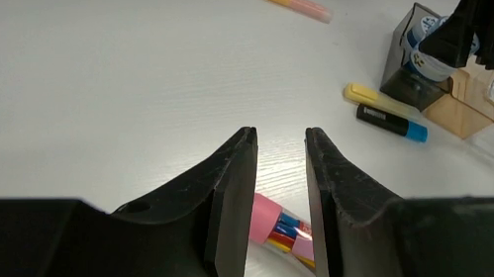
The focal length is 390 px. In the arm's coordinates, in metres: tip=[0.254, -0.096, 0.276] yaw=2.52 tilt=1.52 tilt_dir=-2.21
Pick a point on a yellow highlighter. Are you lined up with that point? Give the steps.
Yellow highlighter: at (356, 93)
Spot straight below the gripper: (186, 269)
Error right in the image ≈ 0.193 m
Error up in the image ≈ 0.234 m
Image right, in the arm's axes = (cos(yaw), sin(yaw)) = (cos(2.52), sin(2.52)) = (-0.813, 0.582)
Image up, in the arm's axes = (-sin(yaw), cos(yaw)) = (-0.582, -0.813)
Move = error right × image right + error up × image up = 0.193 × (-0.813, 0.582) + 0.234 × (-0.582, -0.813) = (-0.293, -0.078) m
Goal = tip + move = (0.254, -0.096) + (-0.293, -0.078) = (-0.039, -0.174) m
Distance to move = √((-0.293)² + (-0.078)²) = 0.303 m
Lined up (within 0.02 m)? 0.303 ≥ 0.02, so no
